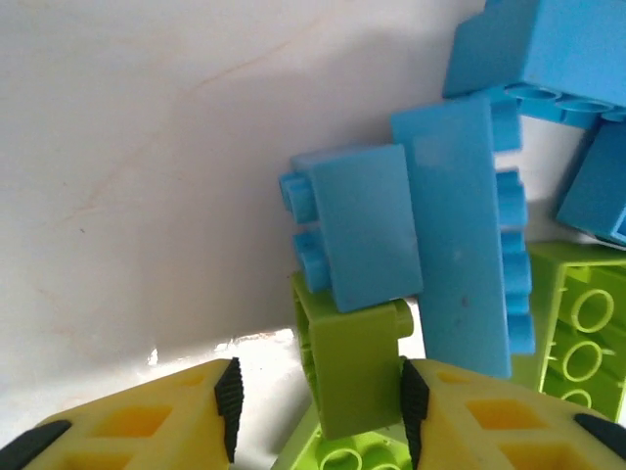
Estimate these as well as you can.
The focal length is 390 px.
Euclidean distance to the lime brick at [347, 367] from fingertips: 12 mm
